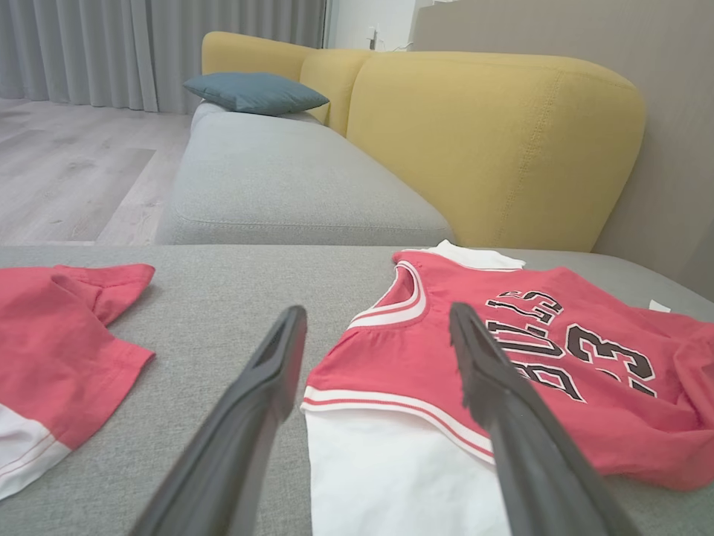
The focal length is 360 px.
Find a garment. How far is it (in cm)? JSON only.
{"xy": [384, 421], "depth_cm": 22.7}
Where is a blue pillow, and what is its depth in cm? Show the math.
Pixel: (265, 94)
Opposite edges: (183, 84), (328, 100)
Apparent size = √((328 − 183)² + (100 − 84)²) = 146 px
Actual size ≈ 65.5 cm
Distance = focal length × actual size / apparent size = 360 × 65.5 / 146 = 161.5 cm
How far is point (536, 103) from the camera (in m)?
0.636
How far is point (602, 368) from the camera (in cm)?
30.9
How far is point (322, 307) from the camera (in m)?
0.332
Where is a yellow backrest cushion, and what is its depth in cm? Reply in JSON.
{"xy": [506, 131], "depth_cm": 68.0}
